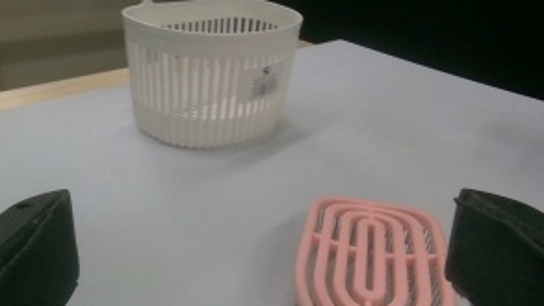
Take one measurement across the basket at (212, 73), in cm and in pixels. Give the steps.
Actual span ≈ 14.0 cm
Edges: (127, 52), (294, 52)
Span in pixels = 294 − 127 = 167 px
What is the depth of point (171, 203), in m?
0.29
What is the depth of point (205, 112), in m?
0.32
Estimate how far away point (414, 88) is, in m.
0.52
